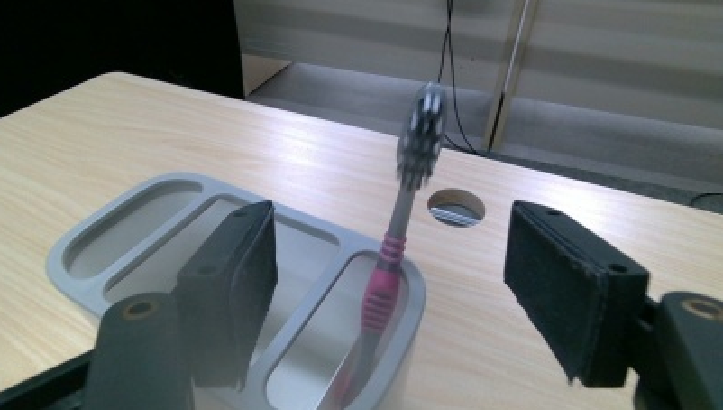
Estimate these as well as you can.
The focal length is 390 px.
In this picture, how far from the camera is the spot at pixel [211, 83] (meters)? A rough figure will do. 1.48 m
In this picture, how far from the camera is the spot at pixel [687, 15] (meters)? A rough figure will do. 1.08 m
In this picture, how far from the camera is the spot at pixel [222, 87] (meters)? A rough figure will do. 1.49 m
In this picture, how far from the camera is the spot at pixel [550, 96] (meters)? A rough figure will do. 1.35 m
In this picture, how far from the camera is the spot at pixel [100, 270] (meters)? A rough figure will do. 0.17 m
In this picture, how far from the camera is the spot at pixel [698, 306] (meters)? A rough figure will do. 0.06 m
